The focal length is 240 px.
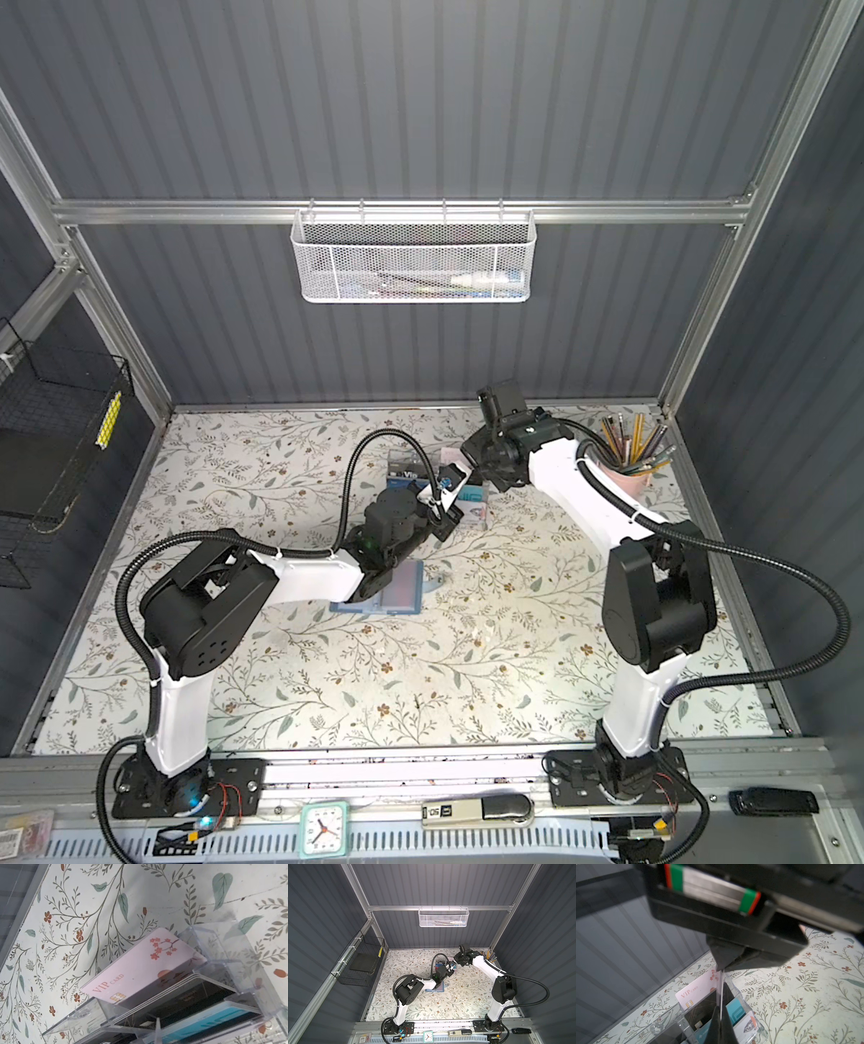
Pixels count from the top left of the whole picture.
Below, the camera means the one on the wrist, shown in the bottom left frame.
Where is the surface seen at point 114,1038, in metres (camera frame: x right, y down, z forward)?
(-0.027, 0.074, 0.222)

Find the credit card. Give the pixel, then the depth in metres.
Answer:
(193, 1026), 0.181 metres

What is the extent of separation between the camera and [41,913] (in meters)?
0.393

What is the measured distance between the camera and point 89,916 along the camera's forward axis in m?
0.330

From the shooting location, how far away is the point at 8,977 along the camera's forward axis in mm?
488

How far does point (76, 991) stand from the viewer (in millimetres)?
368

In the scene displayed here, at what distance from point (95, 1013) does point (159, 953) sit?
0.279 feet

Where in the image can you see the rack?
(233,946)

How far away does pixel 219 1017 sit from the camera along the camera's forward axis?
0.171 meters

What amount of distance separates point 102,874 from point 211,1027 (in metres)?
0.216

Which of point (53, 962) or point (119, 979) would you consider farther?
point (53, 962)

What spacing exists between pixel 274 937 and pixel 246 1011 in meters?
0.072

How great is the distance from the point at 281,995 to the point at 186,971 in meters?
0.099

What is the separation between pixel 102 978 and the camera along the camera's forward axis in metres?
0.170

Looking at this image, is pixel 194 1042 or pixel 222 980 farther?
pixel 194 1042

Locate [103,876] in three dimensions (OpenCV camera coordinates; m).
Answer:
(-0.050, -0.089, 0.305)

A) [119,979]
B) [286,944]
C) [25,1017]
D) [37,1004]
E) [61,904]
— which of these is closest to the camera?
[119,979]

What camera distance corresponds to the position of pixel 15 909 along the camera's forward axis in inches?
18.47

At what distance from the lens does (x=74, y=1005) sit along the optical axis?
1.233 ft
